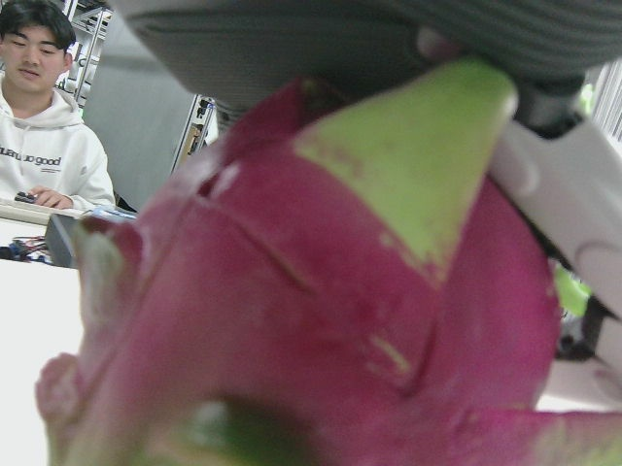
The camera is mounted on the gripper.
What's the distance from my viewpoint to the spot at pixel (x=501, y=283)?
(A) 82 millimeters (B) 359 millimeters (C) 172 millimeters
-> A
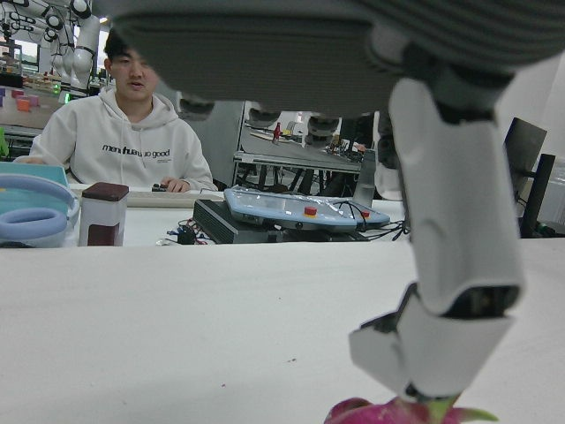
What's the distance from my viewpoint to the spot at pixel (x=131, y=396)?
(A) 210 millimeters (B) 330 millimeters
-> B
